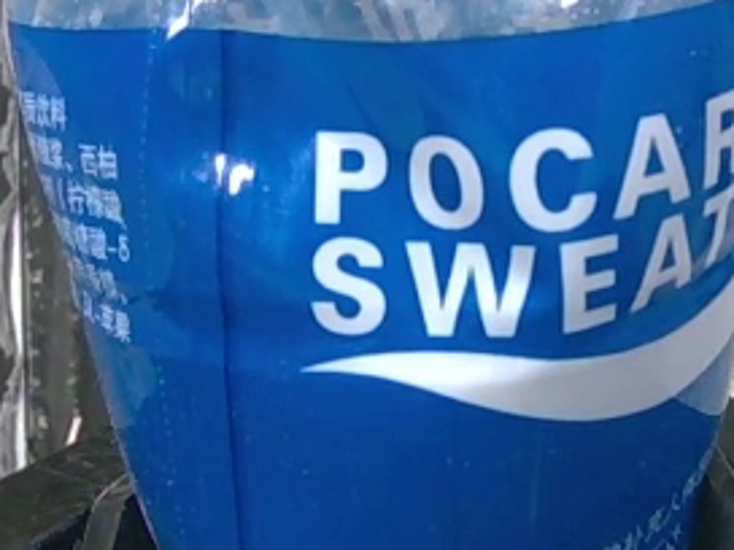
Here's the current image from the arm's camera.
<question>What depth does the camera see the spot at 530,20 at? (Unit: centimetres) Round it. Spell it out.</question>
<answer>six centimetres</answer>
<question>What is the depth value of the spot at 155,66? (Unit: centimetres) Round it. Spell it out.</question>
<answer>seven centimetres</answer>
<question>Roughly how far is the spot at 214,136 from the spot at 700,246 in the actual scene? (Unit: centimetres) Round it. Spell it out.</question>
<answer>three centimetres</answer>
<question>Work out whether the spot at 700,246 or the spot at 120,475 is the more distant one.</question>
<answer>the spot at 120,475</answer>
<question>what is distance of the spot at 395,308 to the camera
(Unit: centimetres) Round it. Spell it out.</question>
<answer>seven centimetres</answer>
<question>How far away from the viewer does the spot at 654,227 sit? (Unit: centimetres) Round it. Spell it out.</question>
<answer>seven centimetres</answer>
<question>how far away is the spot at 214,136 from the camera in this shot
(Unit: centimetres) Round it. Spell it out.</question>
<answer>seven centimetres</answer>
